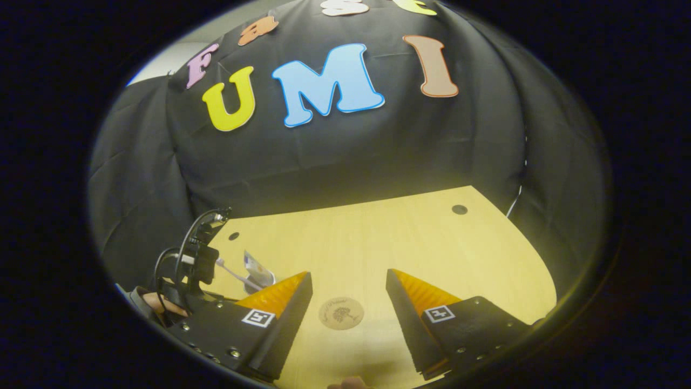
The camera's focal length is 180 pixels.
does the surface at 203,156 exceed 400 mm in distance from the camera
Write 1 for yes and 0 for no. 1
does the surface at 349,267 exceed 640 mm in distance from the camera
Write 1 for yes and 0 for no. 0
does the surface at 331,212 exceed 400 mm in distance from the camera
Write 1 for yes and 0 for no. 1
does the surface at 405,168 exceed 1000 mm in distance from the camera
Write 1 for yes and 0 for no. 0
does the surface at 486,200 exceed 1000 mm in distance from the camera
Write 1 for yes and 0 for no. 0
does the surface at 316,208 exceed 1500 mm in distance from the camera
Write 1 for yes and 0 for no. 0
